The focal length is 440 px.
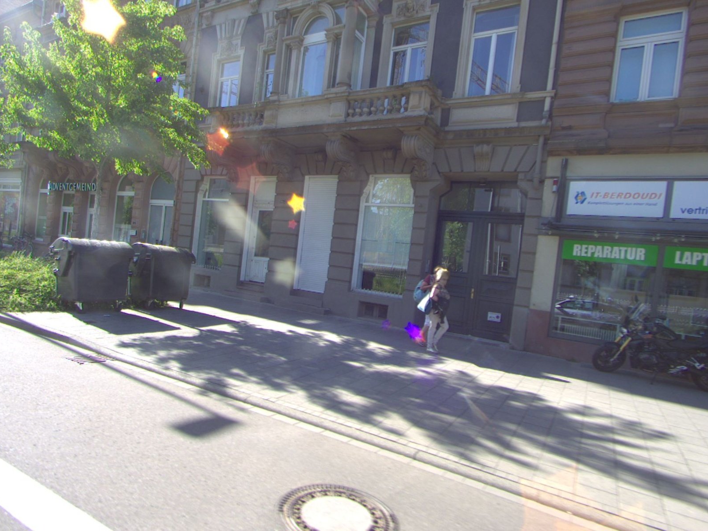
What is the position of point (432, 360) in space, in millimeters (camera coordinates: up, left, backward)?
(-1634, -1391, -7789)

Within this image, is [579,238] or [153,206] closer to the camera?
[579,238]

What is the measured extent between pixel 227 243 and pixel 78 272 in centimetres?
632

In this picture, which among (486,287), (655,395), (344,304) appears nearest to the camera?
(655,395)

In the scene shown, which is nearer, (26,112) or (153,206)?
(26,112)

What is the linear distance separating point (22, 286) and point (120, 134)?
381 centimetres

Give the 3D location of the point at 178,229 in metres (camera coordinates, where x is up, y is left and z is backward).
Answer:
(1.25, 6.40, -15.71)

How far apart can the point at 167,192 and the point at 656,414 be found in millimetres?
16138

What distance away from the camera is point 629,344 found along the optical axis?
8104mm

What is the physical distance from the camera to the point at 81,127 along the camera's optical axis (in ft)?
32.9

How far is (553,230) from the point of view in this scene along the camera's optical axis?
9568mm

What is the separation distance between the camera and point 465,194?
13.8 metres

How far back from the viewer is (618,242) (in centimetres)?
903

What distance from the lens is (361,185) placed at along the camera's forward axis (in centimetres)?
1202

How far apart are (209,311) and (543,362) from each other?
24.5 feet

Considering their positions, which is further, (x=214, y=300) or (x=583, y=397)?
(x=214, y=300)

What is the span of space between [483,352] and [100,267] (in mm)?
7943

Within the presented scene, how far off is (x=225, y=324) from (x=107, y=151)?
518 centimetres

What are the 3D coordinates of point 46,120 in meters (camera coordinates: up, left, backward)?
(3.27, 7.23, -10.07)

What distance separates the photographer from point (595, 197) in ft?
30.3

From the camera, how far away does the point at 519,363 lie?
27.4 feet

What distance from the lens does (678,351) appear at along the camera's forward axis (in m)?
7.71

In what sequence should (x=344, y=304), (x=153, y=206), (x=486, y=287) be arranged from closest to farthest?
(x=486, y=287) → (x=344, y=304) → (x=153, y=206)
